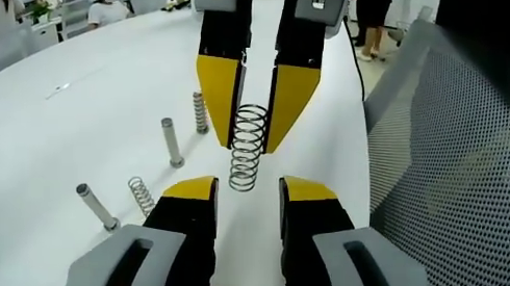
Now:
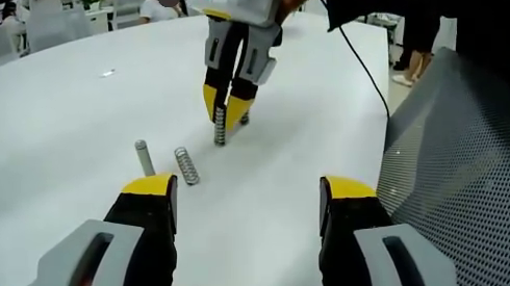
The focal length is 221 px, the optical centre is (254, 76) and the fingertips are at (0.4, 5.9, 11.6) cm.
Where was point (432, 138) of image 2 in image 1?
[421, 121]
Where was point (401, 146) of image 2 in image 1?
[384, 131]
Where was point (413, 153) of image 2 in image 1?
[402, 139]
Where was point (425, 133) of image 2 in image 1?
[412, 116]
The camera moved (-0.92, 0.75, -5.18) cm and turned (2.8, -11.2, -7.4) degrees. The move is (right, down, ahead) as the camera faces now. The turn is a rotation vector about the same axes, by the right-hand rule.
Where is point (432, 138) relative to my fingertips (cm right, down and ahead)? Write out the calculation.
Same point in image 1: (421, 121)
Lens distortion: too large to triangulate
Depth by eye: about 19.6 cm
Right of the camera: about 21.7 cm
Down from the camera: about 7.6 cm
From the fingertips = (right, down, depth) - fingertips = (21.7, 7.6, 19.6) - (0.4, 5.9, 11.6) = (21.3, 1.7, 8.0) cm
Between the fingers? no
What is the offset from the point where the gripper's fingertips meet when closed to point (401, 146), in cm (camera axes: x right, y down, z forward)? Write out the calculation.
Same point in image 1: (384, 131)
Lens distortion: too large to triangulate
Depth by eye: about 26.0 cm
Right of the camera: about 21.5 cm
Down from the camera: about 10.2 cm
From the fingertips = (right, down, depth) - fingertips = (21.5, 10.2, 26.0) - (0.4, 5.9, 11.6) = (21.1, 4.3, 14.4) cm
Between the fingers? no
